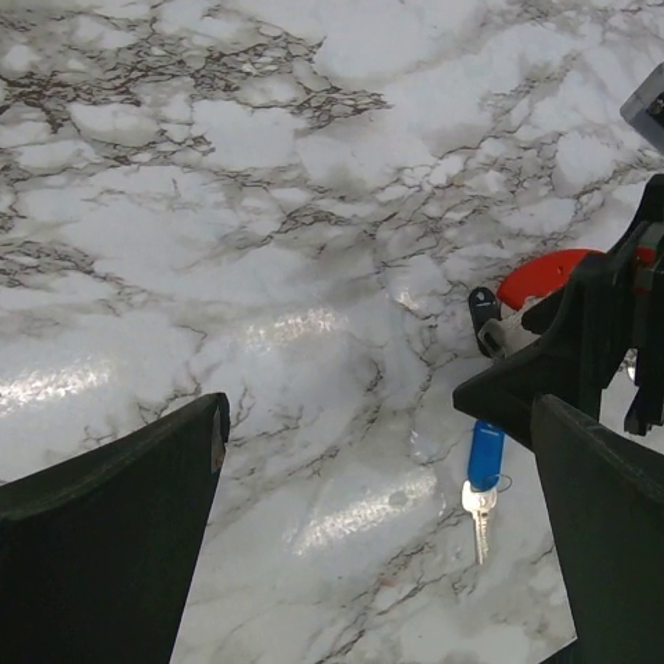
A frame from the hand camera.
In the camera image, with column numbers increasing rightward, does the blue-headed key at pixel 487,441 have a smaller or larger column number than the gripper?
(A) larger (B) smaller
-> A
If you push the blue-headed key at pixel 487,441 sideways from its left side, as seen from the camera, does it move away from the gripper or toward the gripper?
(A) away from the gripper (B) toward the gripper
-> A
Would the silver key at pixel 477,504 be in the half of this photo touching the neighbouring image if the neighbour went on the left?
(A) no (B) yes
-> A
